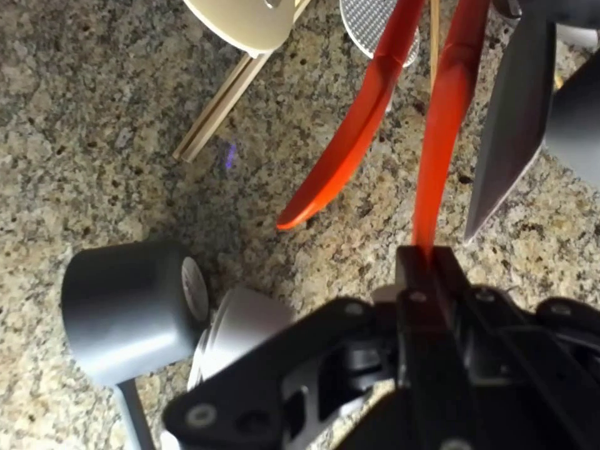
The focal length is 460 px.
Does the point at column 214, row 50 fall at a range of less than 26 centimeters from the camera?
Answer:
No
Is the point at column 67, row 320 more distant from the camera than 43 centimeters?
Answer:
No
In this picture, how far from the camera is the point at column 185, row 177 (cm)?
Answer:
34.6 centimeters
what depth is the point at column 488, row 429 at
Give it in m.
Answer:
0.080 meters
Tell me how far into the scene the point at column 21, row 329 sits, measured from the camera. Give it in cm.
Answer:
35.6 centimeters
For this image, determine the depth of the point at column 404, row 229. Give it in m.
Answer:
0.305 meters
